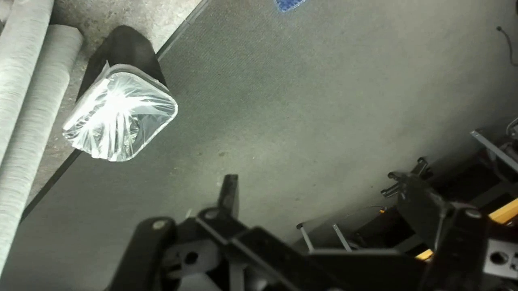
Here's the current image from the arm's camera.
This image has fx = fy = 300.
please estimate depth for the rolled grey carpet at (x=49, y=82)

900 millimetres

